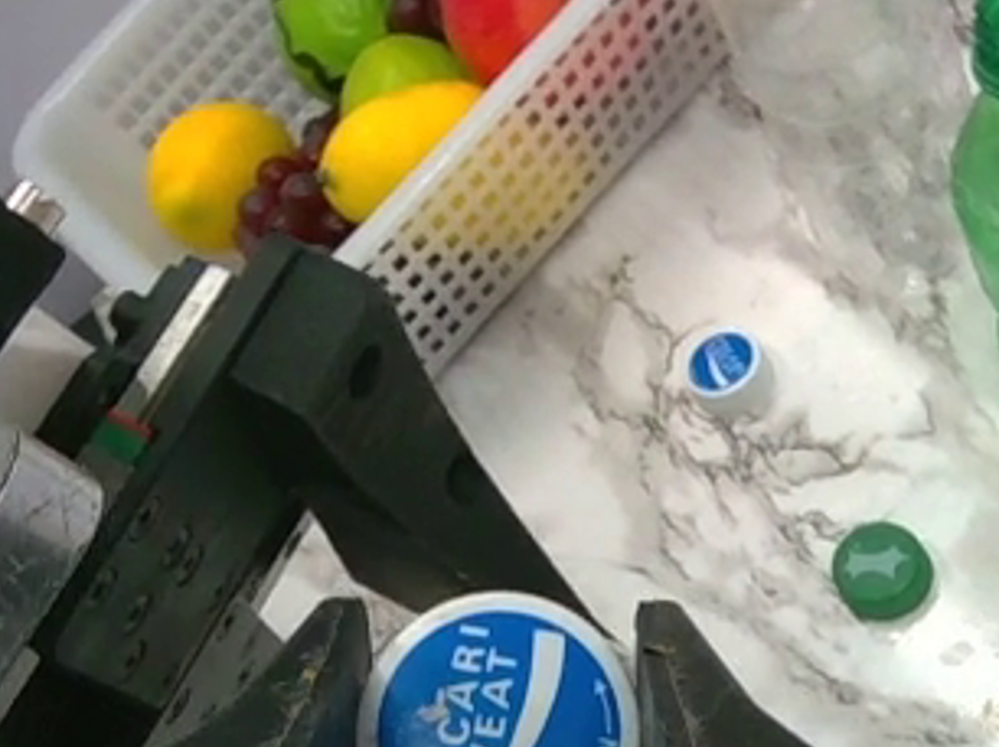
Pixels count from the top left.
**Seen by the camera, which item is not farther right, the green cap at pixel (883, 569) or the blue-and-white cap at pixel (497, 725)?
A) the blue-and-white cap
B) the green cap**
A)

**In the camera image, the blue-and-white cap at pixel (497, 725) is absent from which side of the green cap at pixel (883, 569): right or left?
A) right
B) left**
A)

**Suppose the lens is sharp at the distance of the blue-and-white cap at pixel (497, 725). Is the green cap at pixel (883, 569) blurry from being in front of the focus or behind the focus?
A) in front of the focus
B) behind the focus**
B)

